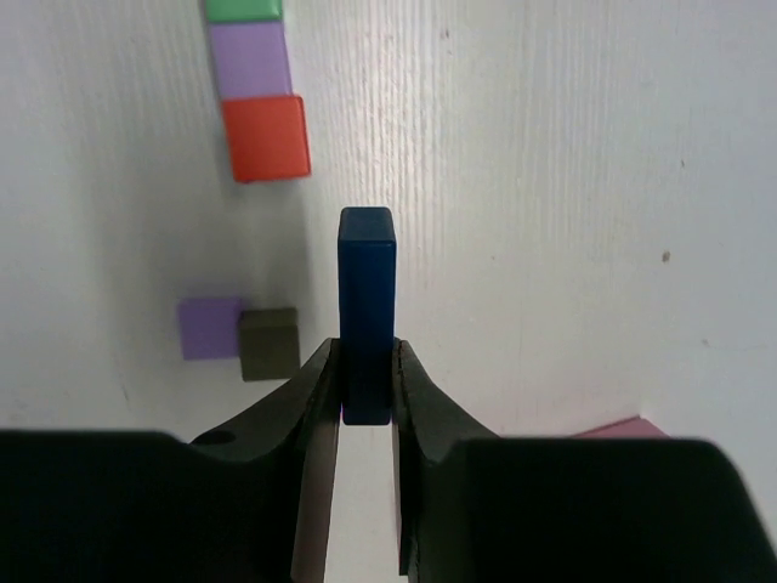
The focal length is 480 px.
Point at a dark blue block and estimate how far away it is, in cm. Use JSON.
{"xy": [366, 239], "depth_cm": 12.0}
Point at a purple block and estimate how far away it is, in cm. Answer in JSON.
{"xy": [249, 49], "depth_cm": 19.2}
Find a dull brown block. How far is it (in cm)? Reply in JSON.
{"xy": [268, 334], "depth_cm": 23.1}
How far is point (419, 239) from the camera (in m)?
0.260
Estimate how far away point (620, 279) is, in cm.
29.0
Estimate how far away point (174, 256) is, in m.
0.240
